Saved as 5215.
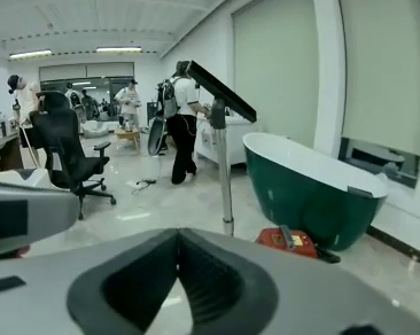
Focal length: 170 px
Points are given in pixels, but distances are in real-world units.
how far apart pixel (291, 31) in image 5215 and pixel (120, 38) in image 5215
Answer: I'd say 3.88 meters.
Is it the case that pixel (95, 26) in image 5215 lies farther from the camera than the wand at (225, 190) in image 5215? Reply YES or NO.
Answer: YES
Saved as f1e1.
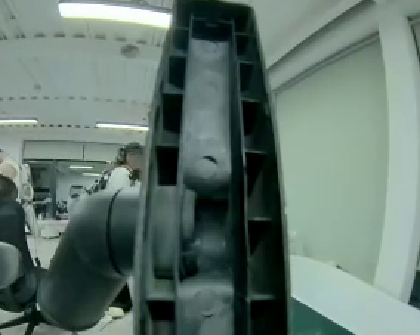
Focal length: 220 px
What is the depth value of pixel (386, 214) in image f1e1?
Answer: Roughly 1.23 meters from the viewpoint.
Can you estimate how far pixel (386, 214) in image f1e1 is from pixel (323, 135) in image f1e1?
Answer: Just about 1.07 meters.
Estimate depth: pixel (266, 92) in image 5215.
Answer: 2.25 meters.
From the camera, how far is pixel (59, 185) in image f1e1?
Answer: The camera is 4.69 meters from pixel (59, 185) in image f1e1.
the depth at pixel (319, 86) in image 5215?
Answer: Close to 1.51 meters.
